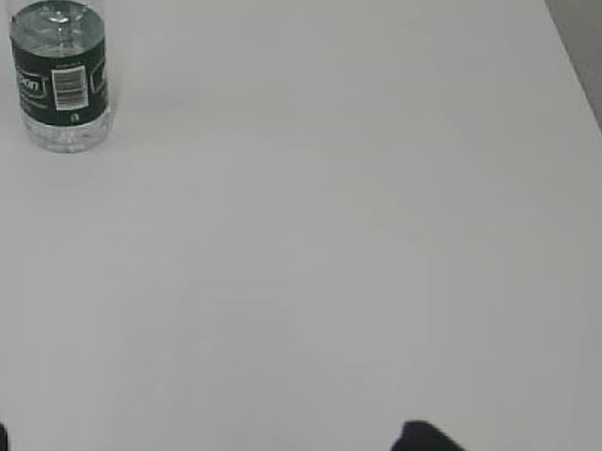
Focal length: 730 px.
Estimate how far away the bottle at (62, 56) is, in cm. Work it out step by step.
Physical size ≈ 5.2 cm
Edge pixels: (14, 60), (105, 53)
Size in the image = √((105 − 14)² + (60 − 53)²) = 91 px
Distance from the camera = focal length × physical size / size in the image = 730 × 5.2 / 91 = 41.7 cm
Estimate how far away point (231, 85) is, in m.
0.512
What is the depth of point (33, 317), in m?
0.385
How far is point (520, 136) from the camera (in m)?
0.497
